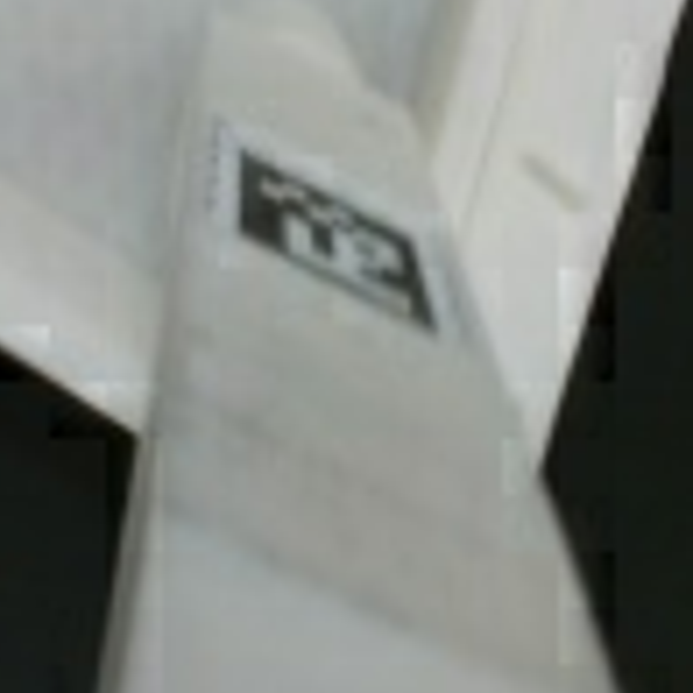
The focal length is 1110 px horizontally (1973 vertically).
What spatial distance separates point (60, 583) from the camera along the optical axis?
0.209 m

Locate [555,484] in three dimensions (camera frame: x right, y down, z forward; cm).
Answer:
(4.0, 1.5, 21.2)

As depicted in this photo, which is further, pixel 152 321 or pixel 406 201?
pixel 152 321

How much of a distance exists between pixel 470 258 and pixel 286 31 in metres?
0.037

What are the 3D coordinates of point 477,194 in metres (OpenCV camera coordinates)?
(0.020, -0.013, 0.171)

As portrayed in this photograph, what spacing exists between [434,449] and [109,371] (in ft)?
0.312

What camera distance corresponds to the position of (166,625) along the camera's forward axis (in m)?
0.066

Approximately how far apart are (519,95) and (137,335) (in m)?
0.064

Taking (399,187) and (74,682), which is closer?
(399,187)

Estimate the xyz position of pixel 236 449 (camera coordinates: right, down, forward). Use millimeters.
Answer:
(-7, 4, 76)

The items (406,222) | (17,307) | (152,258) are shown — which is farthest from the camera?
(152,258)

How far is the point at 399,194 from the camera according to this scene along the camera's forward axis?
0.140 m

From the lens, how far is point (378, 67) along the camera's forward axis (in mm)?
193

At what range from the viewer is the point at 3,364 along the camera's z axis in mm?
200

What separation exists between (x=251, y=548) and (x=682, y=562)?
0.549 feet

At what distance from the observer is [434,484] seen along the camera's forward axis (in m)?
0.084

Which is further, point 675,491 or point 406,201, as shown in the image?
point 675,491

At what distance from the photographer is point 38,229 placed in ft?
0.612

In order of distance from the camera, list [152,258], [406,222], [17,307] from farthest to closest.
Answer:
[152,258], [17,307], [406,222]

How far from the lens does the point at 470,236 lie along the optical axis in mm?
173

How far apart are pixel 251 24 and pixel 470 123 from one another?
0.037 metres

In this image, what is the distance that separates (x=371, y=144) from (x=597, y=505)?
82mm

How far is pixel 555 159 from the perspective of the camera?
170 mm
